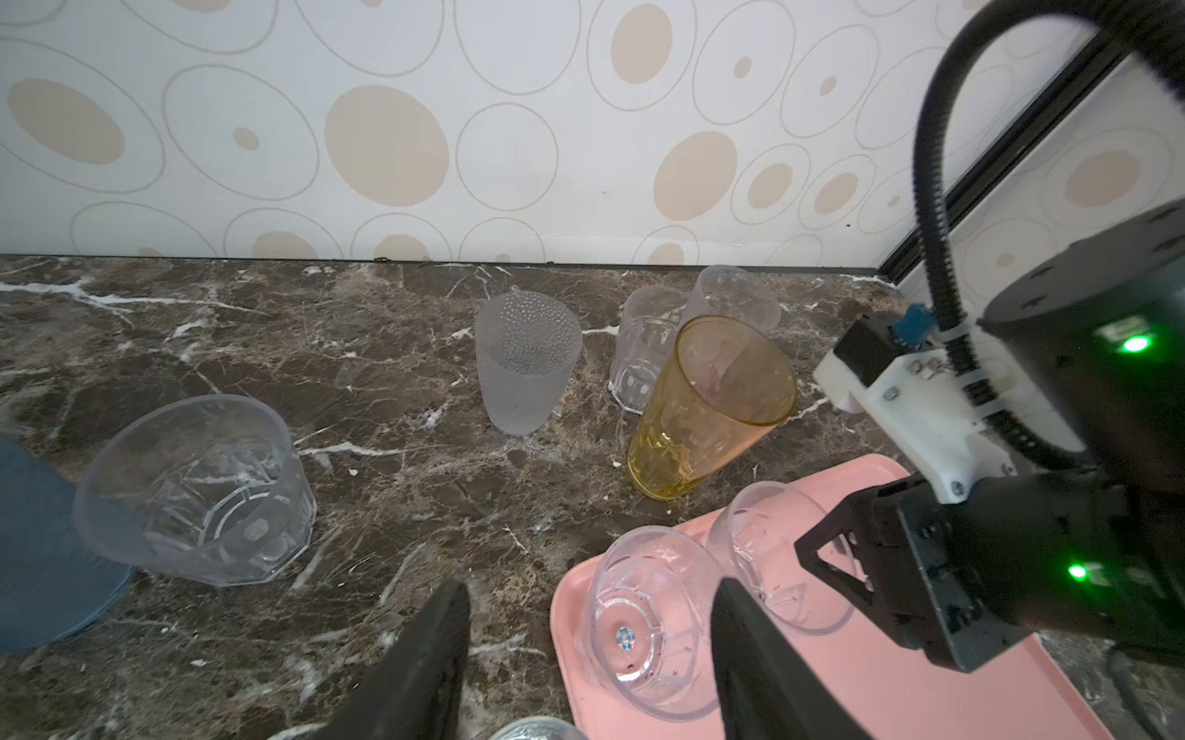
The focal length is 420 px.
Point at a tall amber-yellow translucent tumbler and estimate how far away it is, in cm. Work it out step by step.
Pixel: (718, 412)
Opposite edges: (654, 391), (760, 437)
Span in the image = √((760 − 654)² + (437 − 391)²) = 116 px
Physical span ≈ 7.1 cm
Depth = focal length × physical span ÷ span in the image = 420 × 7.1 ÷ 116 = 25.7 cm
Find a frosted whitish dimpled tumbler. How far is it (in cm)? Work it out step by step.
Pixel: (528, 335)
Opposite edges: (528, 291), (528, 433)
Span in the image = 433 − 291 = 142 px
Physical span ≈ 10.8 cm
Depth = focal length × physical span ÷ span in the image = 420 × 10.8 ÷ 142 = 31.9 cm
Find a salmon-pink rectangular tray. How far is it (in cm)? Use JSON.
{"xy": [911, 700], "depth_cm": 30.3}
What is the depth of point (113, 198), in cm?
36.0
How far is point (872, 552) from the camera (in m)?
0.196
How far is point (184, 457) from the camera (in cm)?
24.8
